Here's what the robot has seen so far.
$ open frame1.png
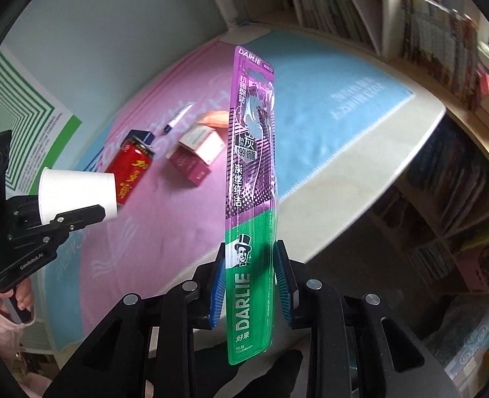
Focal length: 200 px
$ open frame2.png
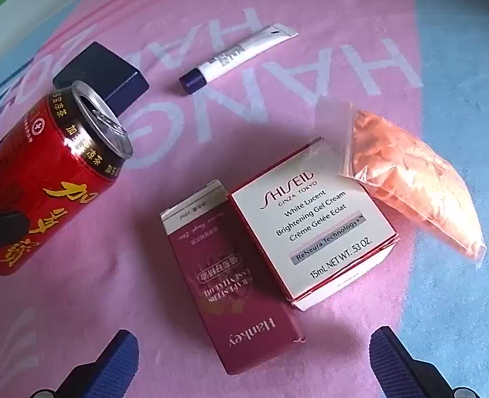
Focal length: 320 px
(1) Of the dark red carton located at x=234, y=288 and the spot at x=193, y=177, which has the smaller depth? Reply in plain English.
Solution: Comparing the dark red carton located at x=234, y=288 and the spot at x=193, y=177, the smaller distance from the camera belongs to the dark red carton located at x=234, y=288.
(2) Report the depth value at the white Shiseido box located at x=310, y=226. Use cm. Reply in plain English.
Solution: Seen from the camera, the white Shiseido box located at x=310, y=226 lies at a depth of 9.4cm.
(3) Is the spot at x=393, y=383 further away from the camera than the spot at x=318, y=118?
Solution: No
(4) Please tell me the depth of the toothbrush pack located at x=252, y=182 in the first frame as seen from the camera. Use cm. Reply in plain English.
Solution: In camera coordinates, the toothbrush pack located at x=252, y=182 in the first frame has a depth of 11.4cm.
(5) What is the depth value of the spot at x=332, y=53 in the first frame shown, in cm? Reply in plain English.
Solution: The spot at x=332, y=53 in the first frame shown is at a depth of 29.3cm.
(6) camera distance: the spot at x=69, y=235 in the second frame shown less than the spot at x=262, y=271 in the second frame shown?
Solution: No
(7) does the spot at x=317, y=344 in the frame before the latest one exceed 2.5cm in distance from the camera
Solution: Yes
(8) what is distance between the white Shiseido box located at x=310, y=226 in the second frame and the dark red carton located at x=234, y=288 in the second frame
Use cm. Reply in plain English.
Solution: Going straight from the white Shiseido box located at x=310, y=226 in the second frame to the dark red carton located at x=234, y=288 in the second frame covers 3.4cm.
